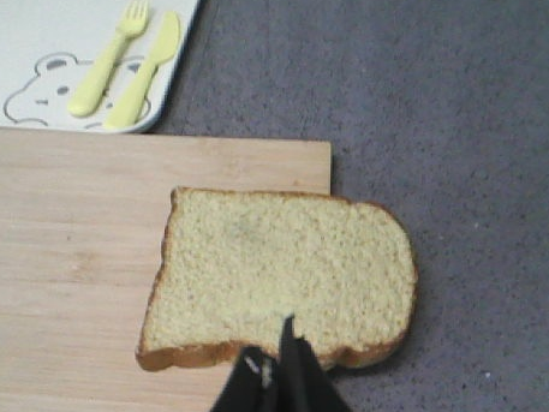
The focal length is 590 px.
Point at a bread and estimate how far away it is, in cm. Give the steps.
Position in the image: (251, 258)
Endpoints: (156, 278), (415, 289)
Span in the image = √((415 − 156)² + (289 − 278)²) = 259 px
True span ≈ 13.8 cm
Depth = focal length × true span / span in the image = 590 × 13.8 / 259 = 31.4 cm
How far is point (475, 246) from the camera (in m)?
0.368
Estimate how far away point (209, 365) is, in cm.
30.5
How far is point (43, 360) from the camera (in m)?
0.311
